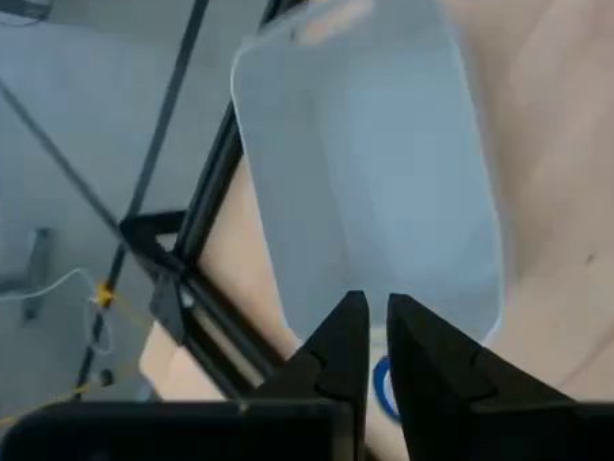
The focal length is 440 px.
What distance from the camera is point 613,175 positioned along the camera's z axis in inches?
8.87

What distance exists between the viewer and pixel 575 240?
0.241m

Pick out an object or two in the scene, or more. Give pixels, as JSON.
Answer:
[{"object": "clear white bin", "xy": [367, 157]}]

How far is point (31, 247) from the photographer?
2632 mm

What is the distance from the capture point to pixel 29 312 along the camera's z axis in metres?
2.901

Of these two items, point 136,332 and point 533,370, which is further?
point 136,332

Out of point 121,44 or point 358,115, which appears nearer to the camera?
point 358,115

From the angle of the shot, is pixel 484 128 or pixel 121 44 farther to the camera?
pixel 121 44

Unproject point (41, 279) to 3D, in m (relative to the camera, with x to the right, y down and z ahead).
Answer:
(-1.588, 0.296, 2.705)

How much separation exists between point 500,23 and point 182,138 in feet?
5.197

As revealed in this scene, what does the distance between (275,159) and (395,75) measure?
0.321 ft

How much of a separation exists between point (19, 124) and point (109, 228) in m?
0.969

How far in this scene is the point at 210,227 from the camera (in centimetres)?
42.0

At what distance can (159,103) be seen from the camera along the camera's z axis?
175.3cm

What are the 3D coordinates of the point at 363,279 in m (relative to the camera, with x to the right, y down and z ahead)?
(0.043, 0.037, 0.324)

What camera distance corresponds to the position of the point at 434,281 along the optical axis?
29.4 cm

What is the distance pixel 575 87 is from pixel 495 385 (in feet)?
0.753

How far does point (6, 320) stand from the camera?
317.0 cm
